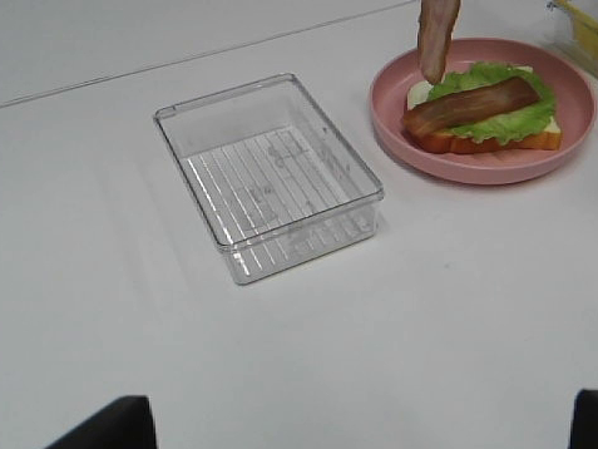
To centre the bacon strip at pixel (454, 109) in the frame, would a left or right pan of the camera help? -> right
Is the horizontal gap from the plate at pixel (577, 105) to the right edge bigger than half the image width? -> no
